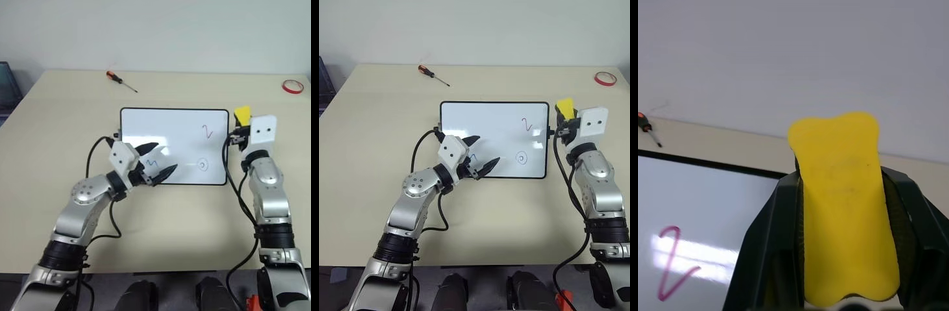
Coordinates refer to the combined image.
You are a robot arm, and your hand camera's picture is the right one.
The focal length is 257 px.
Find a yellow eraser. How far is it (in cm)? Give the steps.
Position in the image: (843, 207)
Edge pixels: (834, 117), (853, 293)
Apparent size = sqrt((853 - 834)^2 + (293 - 117)^2) = 177 px
Physical size: about 6.5 cm
Distance = focal length * physical size / apparent size = 257 * 6.5 / 177 = 9.4 cm
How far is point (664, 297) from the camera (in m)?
0.127
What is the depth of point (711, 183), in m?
0.157
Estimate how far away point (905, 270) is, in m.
0.071
